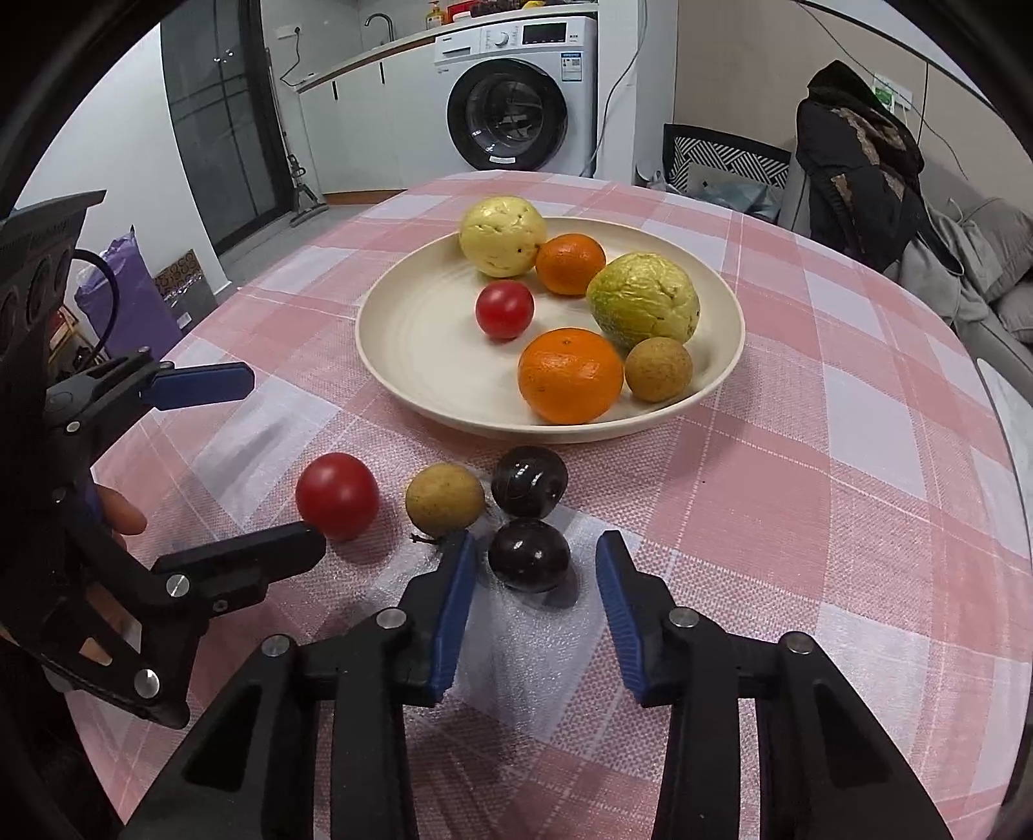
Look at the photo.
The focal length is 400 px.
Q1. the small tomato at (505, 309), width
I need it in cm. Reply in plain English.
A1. The estimated width of the small tomato at (505, 309) is 2.9 cm.

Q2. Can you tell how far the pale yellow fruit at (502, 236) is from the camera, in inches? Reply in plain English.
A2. The pale yellow fruit at (502, 236) appears at a camera distance of 8.0 in.

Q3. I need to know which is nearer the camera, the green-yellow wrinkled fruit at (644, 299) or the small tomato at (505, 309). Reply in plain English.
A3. The nearer to the camera, of the green-yellow wrinkled fruit at (644, 299) and the small tomato at (505, 309), is the green-yellow wrinkled fruit.

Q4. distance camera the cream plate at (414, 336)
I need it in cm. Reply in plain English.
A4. In this image, the depth of the cream plate at (414, 336) is roughly 20.4 cm.

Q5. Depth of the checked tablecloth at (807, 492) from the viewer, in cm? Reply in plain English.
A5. The camera is separated from the checked tablecloth at (807, 492) by 14.0 cm.

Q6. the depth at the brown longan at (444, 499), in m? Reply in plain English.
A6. Seen from the camera, the brown longan at (444, 499) lies at a depth of 0.123 m.

